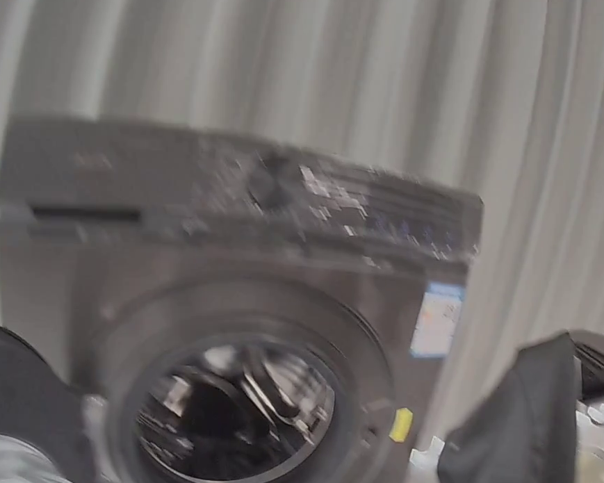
Which one is farther, camera-wise: the surface at (166, 263) or the surface at (586, 310)?
1) the surface at (166, 263)
2) the surface at (586, 310)
=> 2)
In this image, is the surface at (568, 290) over 29 inches away from the camera?
1) No
2) Yes
=> 2)
Which one is closer up, the surface at (519, 434) or the surface at (55, 404)?
1) the surface at (55, 404)
2) the surface at (519, 434)
=> 2)
From where the camera stands, is the surface at (523, 410) or the surface at (396, 117) closer?
1) the surface at (396, 117)
2) the surface at (523, 410)
=> 2)
